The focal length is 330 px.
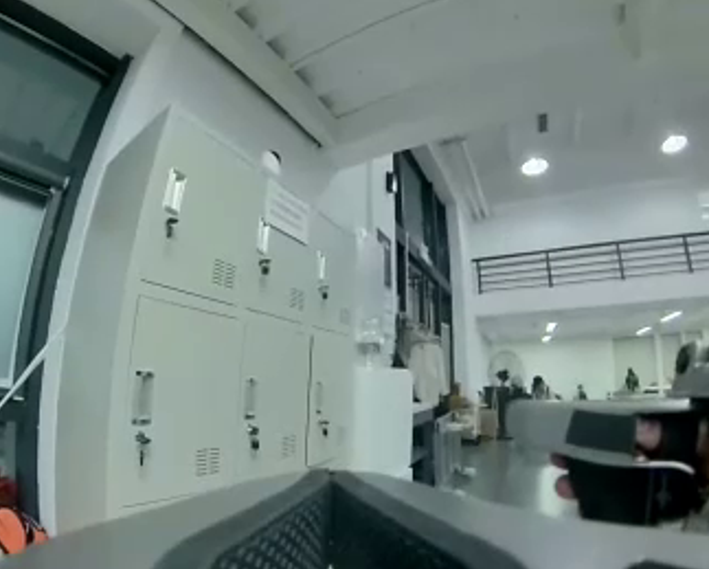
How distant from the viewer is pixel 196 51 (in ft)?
4.298

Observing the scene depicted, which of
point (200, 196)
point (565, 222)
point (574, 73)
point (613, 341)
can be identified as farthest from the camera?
point (565, 222)

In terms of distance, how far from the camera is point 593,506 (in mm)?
139

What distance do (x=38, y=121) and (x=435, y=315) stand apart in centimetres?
507.1

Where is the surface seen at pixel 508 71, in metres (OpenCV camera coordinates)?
(0.854, -1.175, 1.607)

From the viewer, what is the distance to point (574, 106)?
1.515 meters

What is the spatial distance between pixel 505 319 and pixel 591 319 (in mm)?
1666

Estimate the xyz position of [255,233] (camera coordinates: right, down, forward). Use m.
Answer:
(-0.274, -0.144, 0.897)

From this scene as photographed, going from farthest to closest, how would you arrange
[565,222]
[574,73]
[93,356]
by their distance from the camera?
1. [565,222]
2. [574,73]
3. [93,356]

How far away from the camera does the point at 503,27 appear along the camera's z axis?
1417mm

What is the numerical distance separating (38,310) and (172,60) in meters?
1.166

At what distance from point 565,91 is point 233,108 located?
1691mm

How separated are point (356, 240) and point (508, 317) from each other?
584.8 cm

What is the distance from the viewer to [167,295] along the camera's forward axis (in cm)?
63.8

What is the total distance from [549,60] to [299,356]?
198.4cm

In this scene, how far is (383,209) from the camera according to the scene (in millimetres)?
2947

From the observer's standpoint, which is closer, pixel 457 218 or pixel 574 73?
pixel 574 73

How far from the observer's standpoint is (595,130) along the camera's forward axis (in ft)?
15.356

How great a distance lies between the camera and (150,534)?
0.056 metres

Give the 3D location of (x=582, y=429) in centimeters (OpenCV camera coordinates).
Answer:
(11.9, 7.2, 14.5)

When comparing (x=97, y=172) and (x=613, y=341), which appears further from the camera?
(x=613, y=341)

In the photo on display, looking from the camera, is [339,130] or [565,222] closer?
[339,130]

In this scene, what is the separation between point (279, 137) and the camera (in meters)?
1.795
